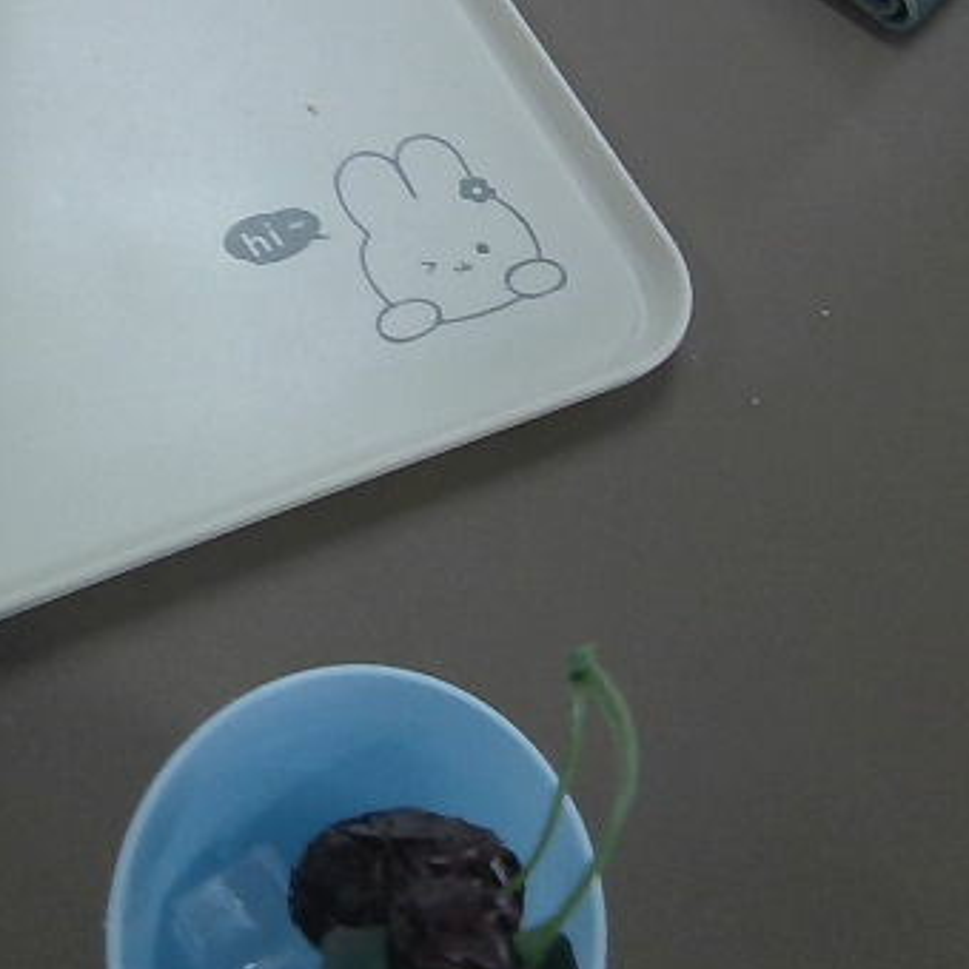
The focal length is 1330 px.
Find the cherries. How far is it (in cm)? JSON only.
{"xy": [411, 882], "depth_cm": 20.3}
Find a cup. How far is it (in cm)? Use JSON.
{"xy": [206, 822], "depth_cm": 23.2}
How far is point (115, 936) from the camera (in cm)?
20.0
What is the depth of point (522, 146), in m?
0.402
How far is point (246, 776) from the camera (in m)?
0.231
